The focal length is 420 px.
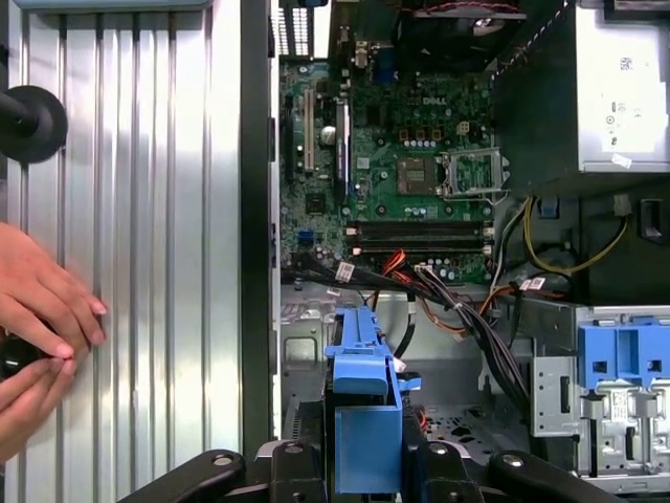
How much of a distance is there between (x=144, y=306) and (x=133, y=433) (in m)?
0.141

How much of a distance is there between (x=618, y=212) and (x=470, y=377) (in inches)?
9.07

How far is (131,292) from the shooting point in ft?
1.498

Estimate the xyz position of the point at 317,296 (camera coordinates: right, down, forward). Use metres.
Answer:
(-0.016, 0.044, 0.454)

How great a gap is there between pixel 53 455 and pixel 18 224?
0.836 ft

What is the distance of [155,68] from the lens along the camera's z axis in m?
0.459

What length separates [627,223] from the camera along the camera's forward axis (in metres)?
0.393

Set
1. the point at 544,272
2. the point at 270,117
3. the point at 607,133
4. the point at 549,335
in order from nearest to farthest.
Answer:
the point at 270,117 < the point at 607,133 < the point at 549,335 < the point at 544,272

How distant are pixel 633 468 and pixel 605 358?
0.307ft

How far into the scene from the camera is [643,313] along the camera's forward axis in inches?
12.35

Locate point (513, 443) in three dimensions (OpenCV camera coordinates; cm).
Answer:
(17.2, 17.9, 39.2)

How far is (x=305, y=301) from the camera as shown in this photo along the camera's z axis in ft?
1.490

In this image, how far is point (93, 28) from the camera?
455 millimetres

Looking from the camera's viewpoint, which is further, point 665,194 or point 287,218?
point 287,218

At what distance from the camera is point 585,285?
17.75 inches

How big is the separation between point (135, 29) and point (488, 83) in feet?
1.301

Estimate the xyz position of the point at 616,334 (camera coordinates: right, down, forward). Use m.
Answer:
(0.209, 0.058, 0.304)

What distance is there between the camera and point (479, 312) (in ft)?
1.431

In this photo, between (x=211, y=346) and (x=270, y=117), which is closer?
(x=270, y=117)

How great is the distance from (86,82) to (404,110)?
353 millimetres

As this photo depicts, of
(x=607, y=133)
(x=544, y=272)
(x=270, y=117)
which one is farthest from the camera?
(x=544, y=272)

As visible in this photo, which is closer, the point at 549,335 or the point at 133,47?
the point at 549,335

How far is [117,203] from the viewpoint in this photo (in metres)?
0.456
